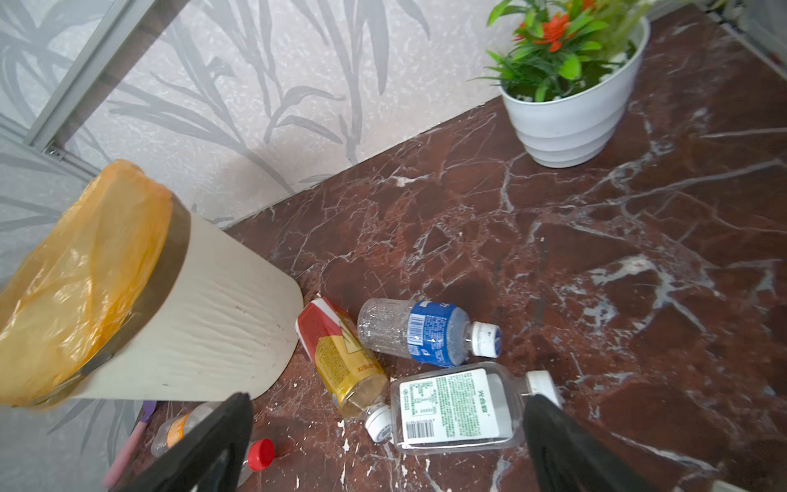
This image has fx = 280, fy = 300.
how long is the thing, the green-and-white label at pixel (446, 404)
[centimetres] Reply in plain English.
Answer:
I make the green-and-white label at pixel (446, 404) about 9.1 cm.
depth from camera for the green-and-white label at pixel (446, 404)
[centimetres] Reply in plain English.
Answer:
Its depth is about 27.0 cm.
Which is nearer to us in this shot, the purple spatula at pixel (124, 456) or the potted plant at pixel (567, 72)? Reply in plain English.
Answer:
The potted plant sits closer.
